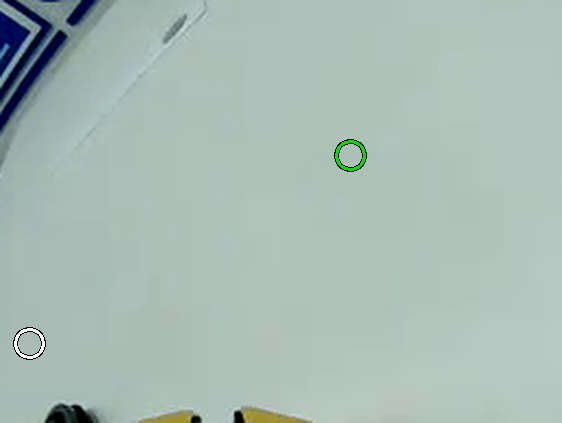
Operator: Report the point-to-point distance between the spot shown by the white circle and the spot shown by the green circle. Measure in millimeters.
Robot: About 316 millimeters
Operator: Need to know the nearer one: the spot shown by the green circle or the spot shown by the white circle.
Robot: The spot shown by the green circle
